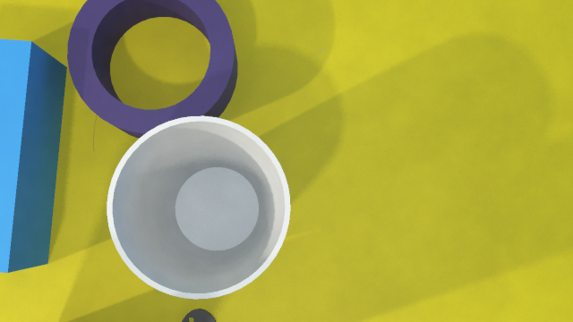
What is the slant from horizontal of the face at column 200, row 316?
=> 1 degree
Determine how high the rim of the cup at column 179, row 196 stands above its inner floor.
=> 12 cm
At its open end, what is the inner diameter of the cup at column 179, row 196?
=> 9 cm
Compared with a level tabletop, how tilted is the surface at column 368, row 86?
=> 0 degrees
